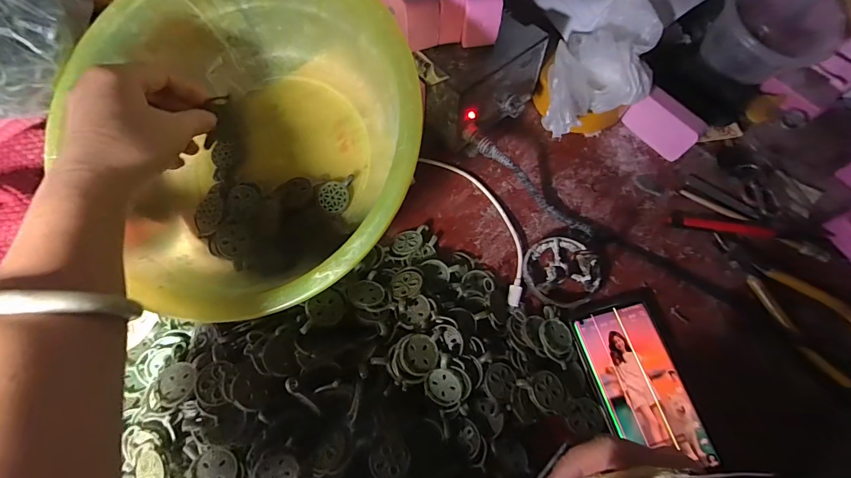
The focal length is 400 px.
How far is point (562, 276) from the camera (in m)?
0.352
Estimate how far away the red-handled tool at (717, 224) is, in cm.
39.4
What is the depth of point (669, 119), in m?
0.403
